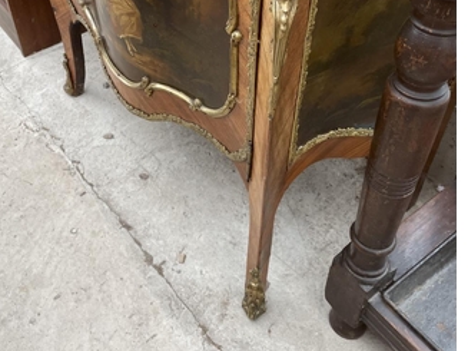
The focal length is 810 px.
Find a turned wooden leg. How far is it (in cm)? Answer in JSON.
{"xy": [395, 154], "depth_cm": 93.7}
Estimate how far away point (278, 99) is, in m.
0.956
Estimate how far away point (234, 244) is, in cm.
131.3
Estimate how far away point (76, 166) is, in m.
1.477
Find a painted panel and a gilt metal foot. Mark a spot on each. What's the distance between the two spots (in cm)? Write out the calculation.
Painted panel: pixel (354, 20), depth: about 97.7 cm
Gilt metal foot: pixel (254, 295), depth: about 116.8 cm
Difference in the image plane: about 39.9 cm
Depth difference = 116.8 - 97.7 = 19.1 cm
Straight-line distance = sqrt(difference in the image plane^2 + depth difference^2) = sqrt(39.9^2 + 19.1^2) = 44.2 cm
